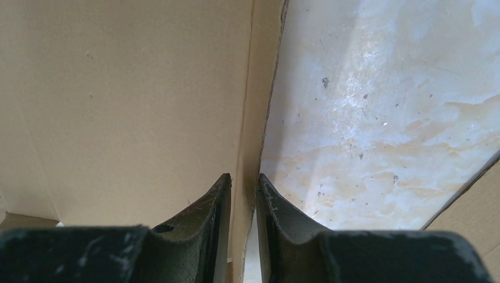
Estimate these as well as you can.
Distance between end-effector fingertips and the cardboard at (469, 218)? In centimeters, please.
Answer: 16.1 cm.
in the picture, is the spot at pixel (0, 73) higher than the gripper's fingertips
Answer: Yes.
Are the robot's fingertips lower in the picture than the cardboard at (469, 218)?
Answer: No.
